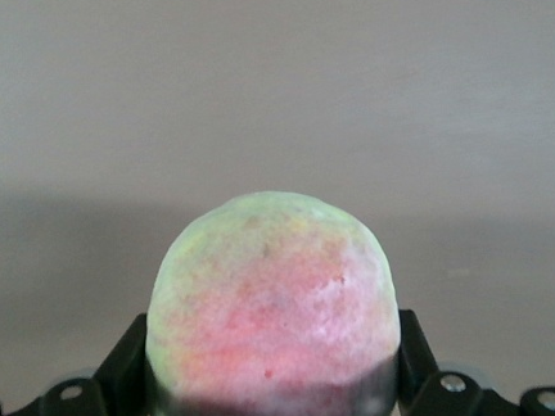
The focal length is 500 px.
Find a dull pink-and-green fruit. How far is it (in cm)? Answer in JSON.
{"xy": [273, 340], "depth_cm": 11.8}
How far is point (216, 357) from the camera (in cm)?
11.8
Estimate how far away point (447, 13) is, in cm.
34.4
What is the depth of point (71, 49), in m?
0.310
